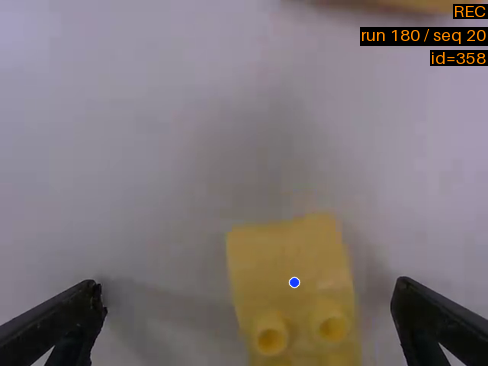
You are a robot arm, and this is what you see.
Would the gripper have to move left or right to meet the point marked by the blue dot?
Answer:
right
